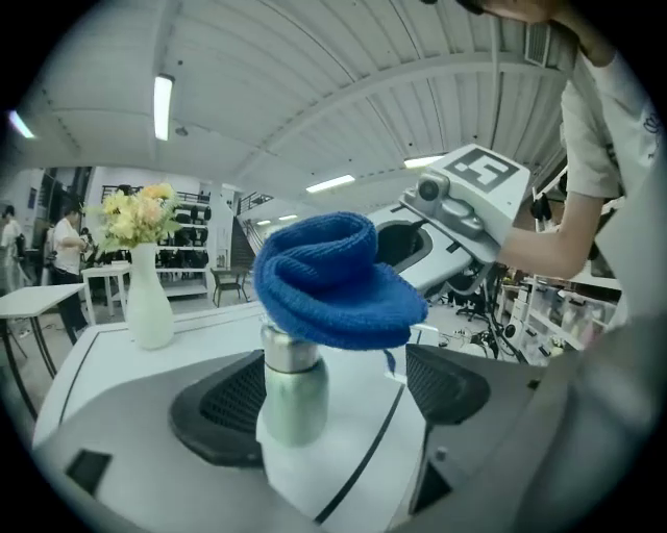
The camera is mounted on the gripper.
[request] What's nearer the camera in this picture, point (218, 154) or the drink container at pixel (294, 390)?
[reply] drink container at pixel (294, 390)
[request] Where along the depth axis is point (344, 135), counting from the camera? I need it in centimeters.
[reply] 193.7
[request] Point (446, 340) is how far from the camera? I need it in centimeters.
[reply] 174.1
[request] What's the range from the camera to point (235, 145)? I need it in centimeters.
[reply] 203.0
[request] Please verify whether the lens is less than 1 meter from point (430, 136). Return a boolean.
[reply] false
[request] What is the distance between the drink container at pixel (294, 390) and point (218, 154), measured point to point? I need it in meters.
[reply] 3.811
